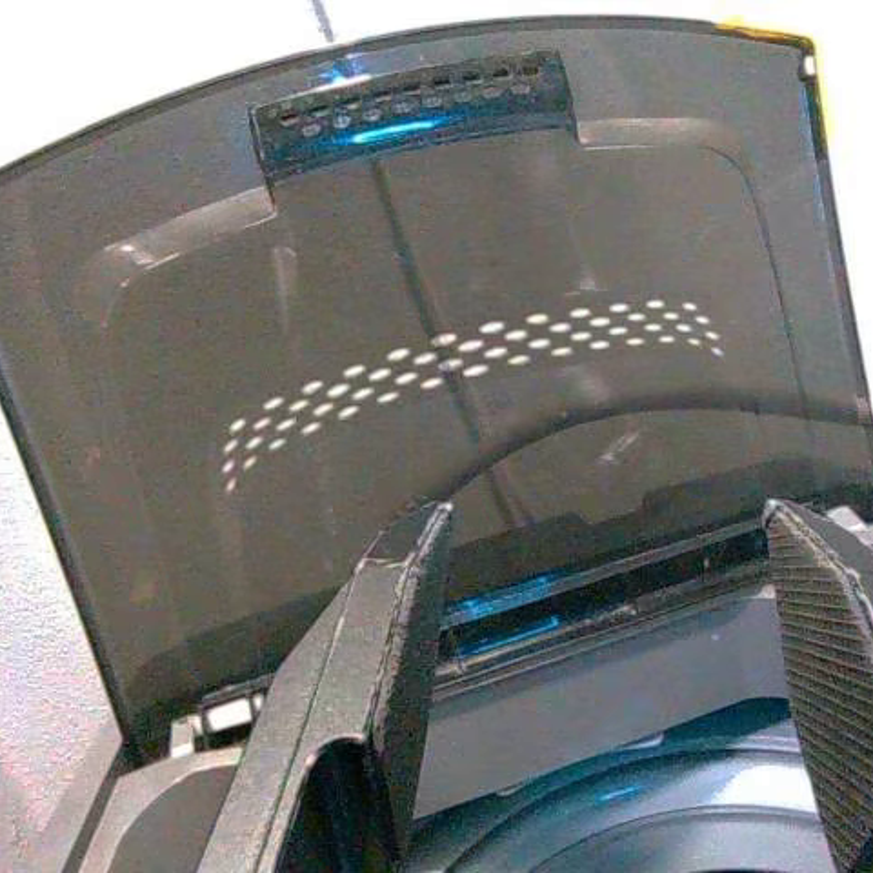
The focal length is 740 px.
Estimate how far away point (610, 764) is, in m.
0.500
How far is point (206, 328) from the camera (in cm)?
35.2
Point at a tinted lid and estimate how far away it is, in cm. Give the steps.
Location: (557, 313)
Edge pixels: (27, 467), (828, 201)
Apparent span = sqrt((828 - 27)^2 + (467 - 201)^2) = 844 px
True span: about 43.7 cm
Depth = focal length * true span / apparent span = 740 * 43.7 / 844 = 38.3 cm
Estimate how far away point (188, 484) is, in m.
0.361
